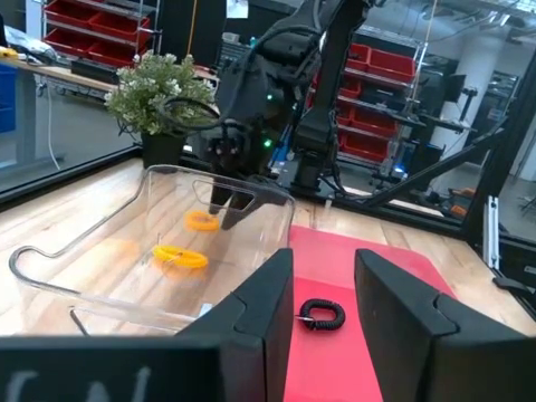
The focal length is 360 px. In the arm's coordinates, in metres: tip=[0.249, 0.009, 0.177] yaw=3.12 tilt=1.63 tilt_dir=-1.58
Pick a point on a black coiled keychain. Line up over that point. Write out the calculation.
Black coiled keychain: pixel (316, 303)
Where the gripper would land: below the image
Gap right in the image ~ 0.061 m
Gap up in the image ~ 0.269 m
Image right, in the arm's axes = (cos(yaw), sin(yaw)) = (cos(3.12), sin(3.12)) = (-1.000, 0.022)
Image up, in the arm's axes = (-sin(yaw), cos(yaw)) = (-0.022, -1.000)
Move = gap right * image right + gap up * image up = 0.061 * (-1.000, 0.022) + 0.269 * (-0.022, -1.000) = (-0.067, -0.268) m
New position = tip + move = (0.249, 0.009) + (-0.067, -0.268) = (0.182, -0.259) m
Distance to move = sqrt((-0.067)**2 + (-0.268)**2) = 0.276 m
Lined up already (within 0.02 m)? 0.276 >= 0.02, so no
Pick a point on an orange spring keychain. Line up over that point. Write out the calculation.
Orange spring keychain: pixel (202, 222)
Where the gripper would land: below the image
Gap right in the image ~ -0.096 m
Gap up in the image ~ 0.337 m
Image right, in the arm's axes = (cos(yaw), sin(yaw)) = (cos(3.12), sin(3.12)) = (-1.000, 0.022)
Image up, in the arm's axes = (-sin(yaw), cos(yaw)) = (-0.022, -1.000)
Move = gap right * image right + gap up * image up = -0.096 * (-1.000, 0.022) + 0.337 * (-0.022, -1.000) = (0.089, -0.339) m
New position = tip + move = (0.249, 0.009) + (0.089, -0.339) = (0.338, -0.330) m
Distance to move = sqrt(0.089**2 + (-0.339)**2) = 0.350 m
Lined up already (within 0.02 m)? 0.350 >= 0.02, so no
